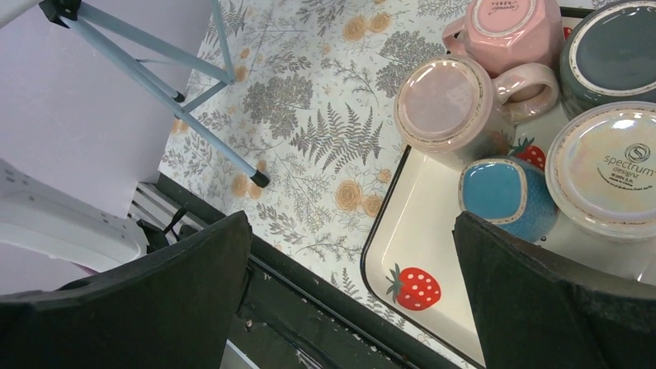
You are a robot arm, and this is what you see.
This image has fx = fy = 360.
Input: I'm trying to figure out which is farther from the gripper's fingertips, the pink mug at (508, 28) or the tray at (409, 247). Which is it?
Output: The tray
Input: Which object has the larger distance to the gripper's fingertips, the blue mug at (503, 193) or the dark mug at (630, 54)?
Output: The dark mug
